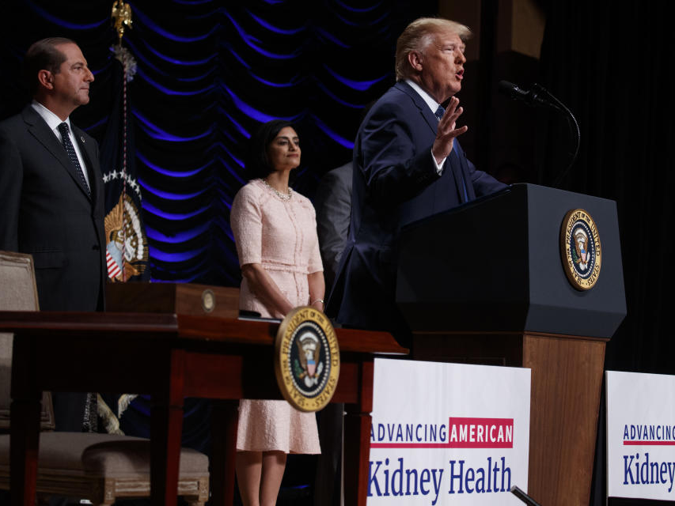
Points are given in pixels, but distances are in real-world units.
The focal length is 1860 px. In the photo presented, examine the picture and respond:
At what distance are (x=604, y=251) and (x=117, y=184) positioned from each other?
5.28 metres

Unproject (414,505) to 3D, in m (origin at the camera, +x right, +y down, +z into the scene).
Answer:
(0.16, 0.52, 3.86)

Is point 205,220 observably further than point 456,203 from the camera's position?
Yes

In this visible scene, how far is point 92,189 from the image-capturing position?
5.79m

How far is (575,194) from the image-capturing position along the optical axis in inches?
179

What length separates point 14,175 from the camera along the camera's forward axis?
5403mm

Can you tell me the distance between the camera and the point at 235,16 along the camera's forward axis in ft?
34.8

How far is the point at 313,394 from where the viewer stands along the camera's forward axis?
121 inches

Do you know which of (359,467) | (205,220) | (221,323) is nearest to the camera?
(221,323)

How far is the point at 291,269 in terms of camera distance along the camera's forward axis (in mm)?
6802

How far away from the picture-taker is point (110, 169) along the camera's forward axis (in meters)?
9.62

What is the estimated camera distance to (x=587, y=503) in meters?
4.56

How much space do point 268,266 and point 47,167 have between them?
1.39 meters

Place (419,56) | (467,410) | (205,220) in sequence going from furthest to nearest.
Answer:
1. (205,220)
2. (419,56)
3. (467,410)

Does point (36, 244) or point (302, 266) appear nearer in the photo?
point (36, 244)

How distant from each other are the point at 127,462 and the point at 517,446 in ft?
3.84

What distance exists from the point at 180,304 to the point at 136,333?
99 mm

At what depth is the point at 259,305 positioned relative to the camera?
6619 mm

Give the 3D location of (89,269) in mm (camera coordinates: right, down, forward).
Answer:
(-746, 51, 5594)

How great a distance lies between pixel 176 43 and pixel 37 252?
488 cm

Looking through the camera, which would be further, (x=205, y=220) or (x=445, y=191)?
(x=205, y=220)

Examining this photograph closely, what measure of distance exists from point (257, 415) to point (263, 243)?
750 mm

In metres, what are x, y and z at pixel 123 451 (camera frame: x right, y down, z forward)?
(-0.40, 0.37, 3.50)
